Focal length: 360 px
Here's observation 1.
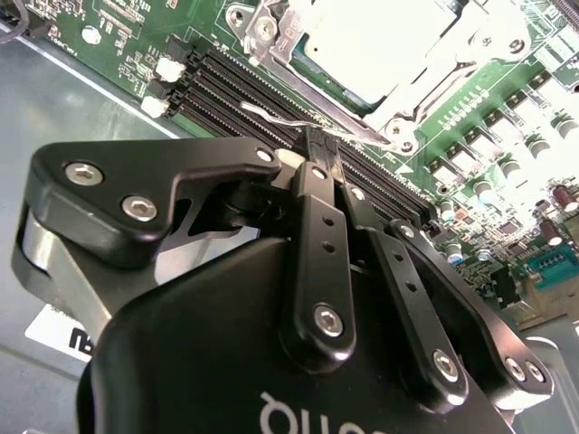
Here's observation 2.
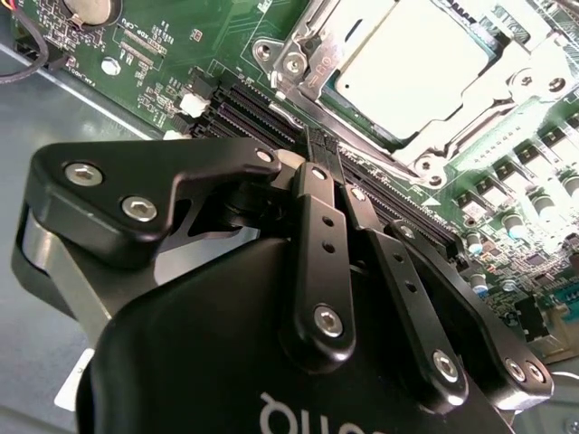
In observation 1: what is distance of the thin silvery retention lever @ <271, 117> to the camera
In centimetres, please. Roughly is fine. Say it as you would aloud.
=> Seventeen centimetres
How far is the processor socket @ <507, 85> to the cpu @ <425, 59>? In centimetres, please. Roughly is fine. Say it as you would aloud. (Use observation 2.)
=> Three centimetres
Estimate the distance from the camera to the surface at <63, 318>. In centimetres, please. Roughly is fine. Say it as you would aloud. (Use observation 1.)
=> Eleven centimetres
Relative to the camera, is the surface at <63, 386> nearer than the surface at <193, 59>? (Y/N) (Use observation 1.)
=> Y
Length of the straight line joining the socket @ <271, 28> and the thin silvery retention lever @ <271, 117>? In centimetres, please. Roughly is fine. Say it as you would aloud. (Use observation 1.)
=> Four centimetres
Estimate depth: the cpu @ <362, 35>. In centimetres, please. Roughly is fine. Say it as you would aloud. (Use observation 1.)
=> Fourteen centimetres
